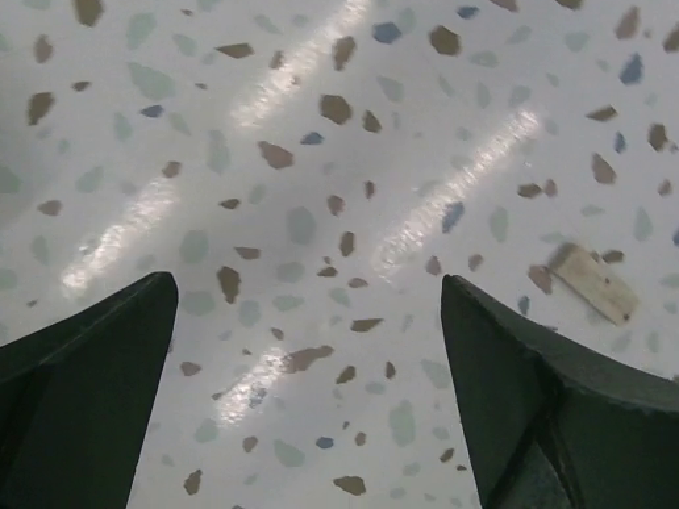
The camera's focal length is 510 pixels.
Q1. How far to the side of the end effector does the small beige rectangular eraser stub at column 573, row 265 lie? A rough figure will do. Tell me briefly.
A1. From here, 14 cm right.

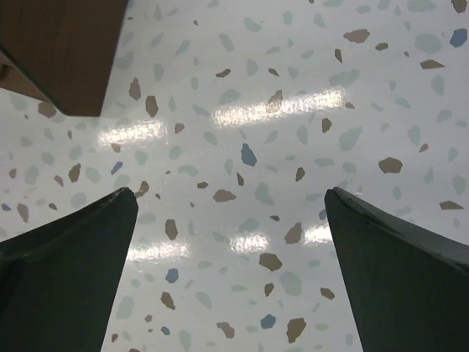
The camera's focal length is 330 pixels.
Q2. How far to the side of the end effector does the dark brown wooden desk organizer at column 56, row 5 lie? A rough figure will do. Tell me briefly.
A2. From here, 12 cm left.

